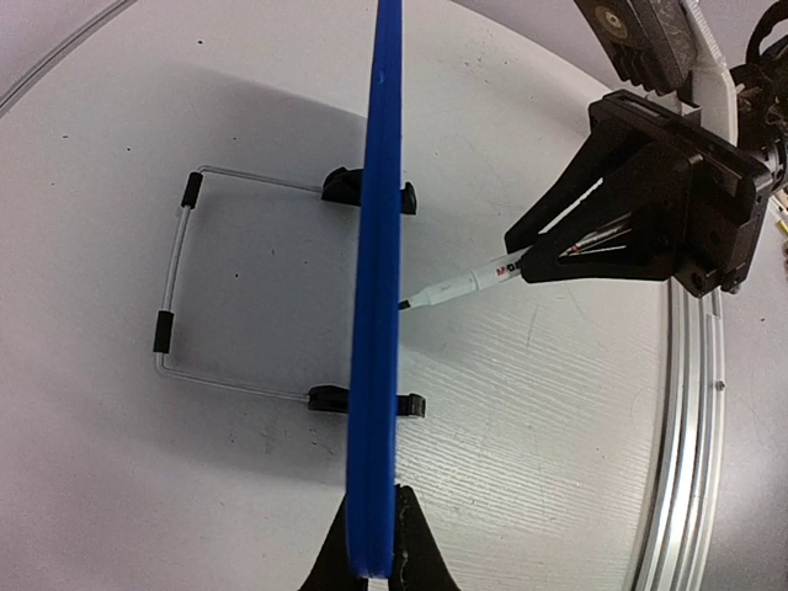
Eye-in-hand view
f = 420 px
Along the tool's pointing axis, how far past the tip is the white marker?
0.095 meters.
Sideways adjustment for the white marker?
0.050 meters to the right.
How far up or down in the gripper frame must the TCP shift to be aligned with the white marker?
0.022 meters up.
